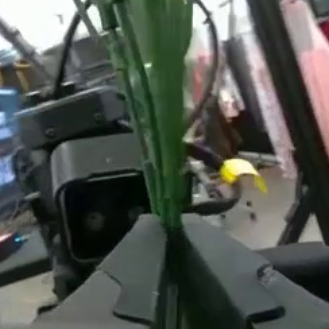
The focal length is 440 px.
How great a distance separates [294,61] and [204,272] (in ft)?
1.942

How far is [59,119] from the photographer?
227mm

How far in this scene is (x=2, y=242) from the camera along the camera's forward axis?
4.151ft

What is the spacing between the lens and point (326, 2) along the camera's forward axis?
5.344 metres

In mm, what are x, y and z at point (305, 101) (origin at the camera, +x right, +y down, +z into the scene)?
(195, -88, 625)

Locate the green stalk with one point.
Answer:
(154, 80)

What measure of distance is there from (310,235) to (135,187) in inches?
21.85

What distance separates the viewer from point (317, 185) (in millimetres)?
639

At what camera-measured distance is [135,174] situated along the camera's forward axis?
0.598ft

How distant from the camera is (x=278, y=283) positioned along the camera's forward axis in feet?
0.229

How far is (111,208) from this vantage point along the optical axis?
18.5cm

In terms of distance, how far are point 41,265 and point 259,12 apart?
87.5 centimetres

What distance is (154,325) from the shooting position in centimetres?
6.2

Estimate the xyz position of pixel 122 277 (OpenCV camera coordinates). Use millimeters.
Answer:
(-7, 18, 71)

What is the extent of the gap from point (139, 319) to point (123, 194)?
0.414ft
